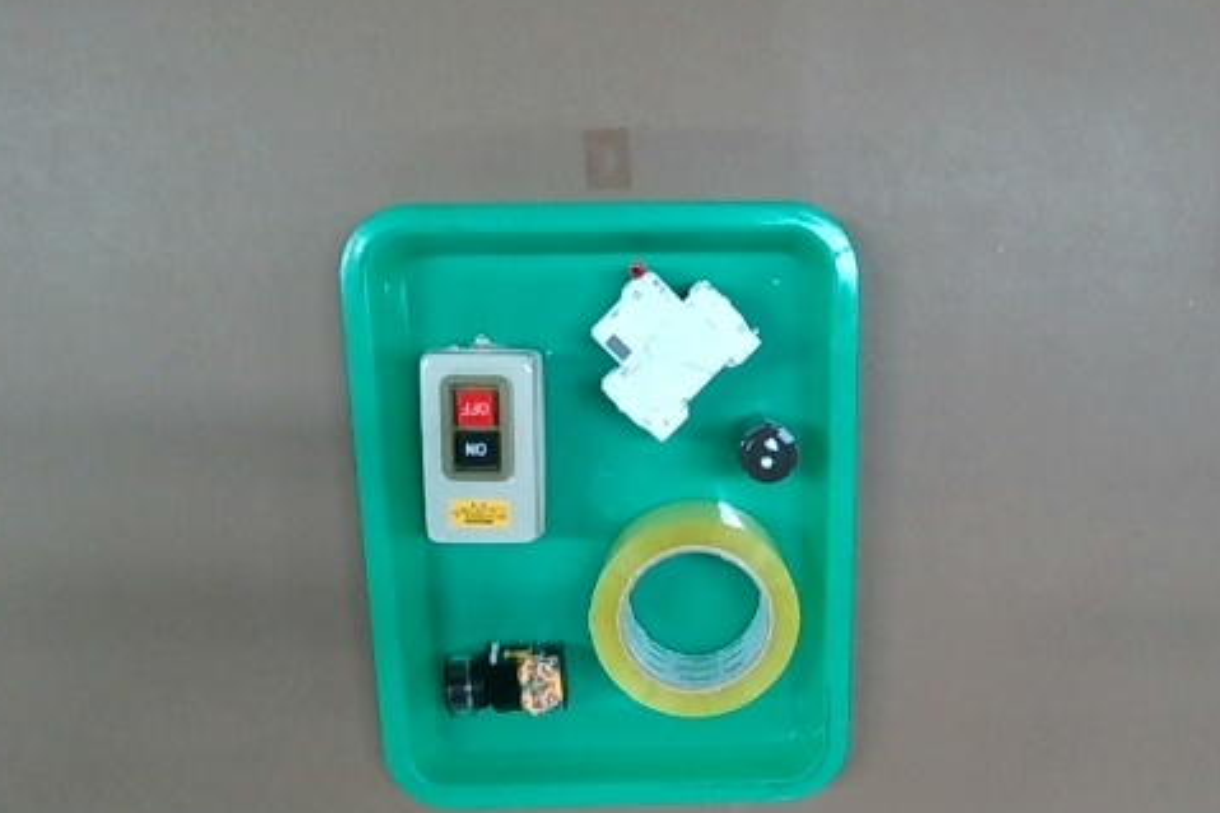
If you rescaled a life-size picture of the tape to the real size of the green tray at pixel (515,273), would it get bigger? Yes
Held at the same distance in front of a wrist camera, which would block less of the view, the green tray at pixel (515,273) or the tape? The tape
